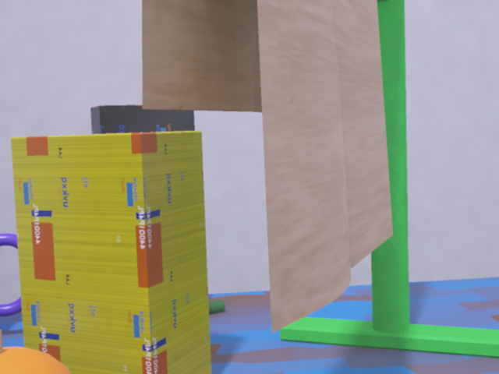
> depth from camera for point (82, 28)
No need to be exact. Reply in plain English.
The camera is 3031mm from point (82, 28).
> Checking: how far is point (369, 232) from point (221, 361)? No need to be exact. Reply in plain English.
I get 209mm.
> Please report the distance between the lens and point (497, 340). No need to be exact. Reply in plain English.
Approximately 458mm.
